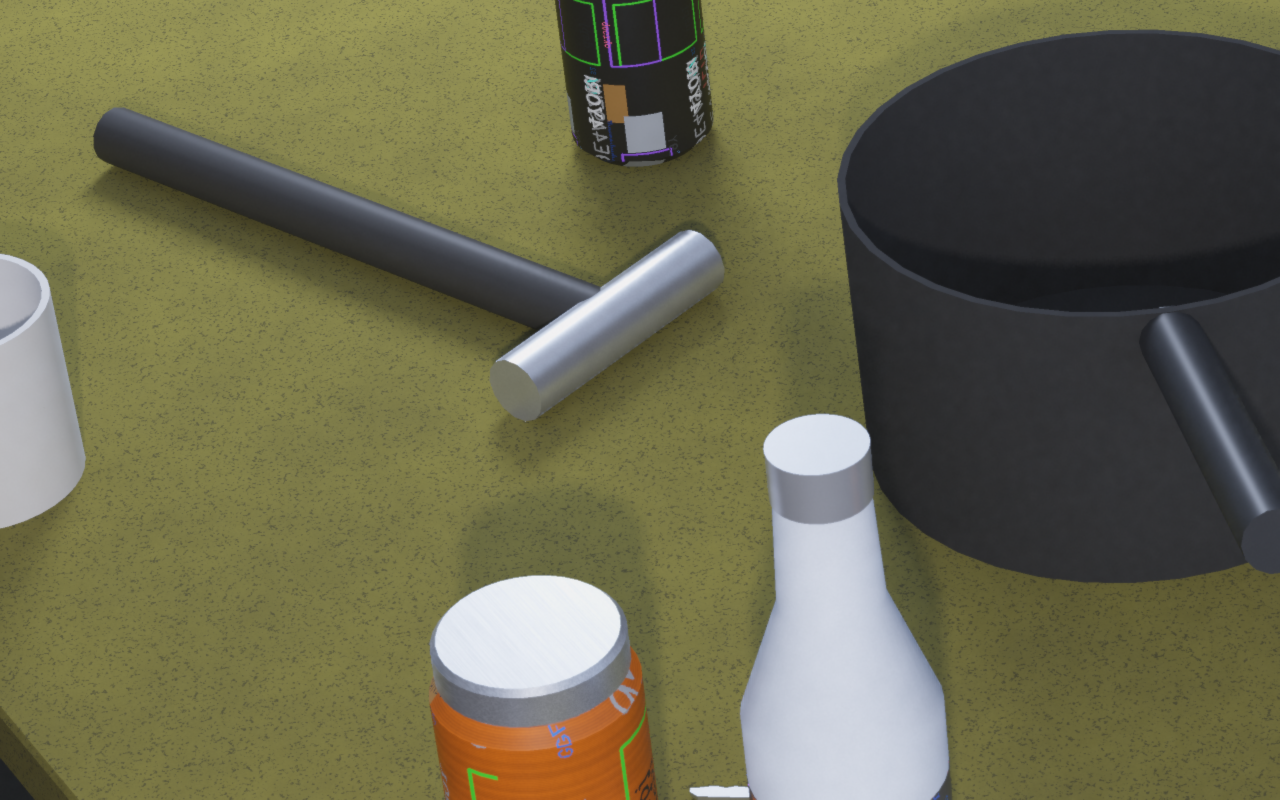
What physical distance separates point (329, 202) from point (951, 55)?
28.8cm

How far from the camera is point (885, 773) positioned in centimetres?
122.9

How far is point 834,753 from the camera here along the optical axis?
1.224 m

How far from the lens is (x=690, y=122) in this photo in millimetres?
1784

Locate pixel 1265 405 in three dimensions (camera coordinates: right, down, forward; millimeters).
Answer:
(218, 2, 1482)

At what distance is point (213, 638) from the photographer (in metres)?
1.544

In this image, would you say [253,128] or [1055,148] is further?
[253,128]

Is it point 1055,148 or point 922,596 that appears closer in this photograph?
point 922,596

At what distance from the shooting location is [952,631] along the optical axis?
1502mm

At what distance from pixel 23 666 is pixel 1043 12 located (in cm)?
58.1

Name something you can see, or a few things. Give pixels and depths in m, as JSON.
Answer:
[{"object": "bottle", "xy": [836, 640], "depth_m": 1.216}, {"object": "pot", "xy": [1076, 226], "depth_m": 1.656}]

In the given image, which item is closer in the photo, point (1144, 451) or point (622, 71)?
point (1144, 451)

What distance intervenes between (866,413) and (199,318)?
307mm

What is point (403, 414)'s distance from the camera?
5.426ft

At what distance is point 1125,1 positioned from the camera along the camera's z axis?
6.129ft

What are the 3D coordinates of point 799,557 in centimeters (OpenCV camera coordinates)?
(4.5, 4.5, 120.5)

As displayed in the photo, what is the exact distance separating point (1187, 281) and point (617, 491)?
0.246 meters

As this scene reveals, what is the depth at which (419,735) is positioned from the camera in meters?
1.484
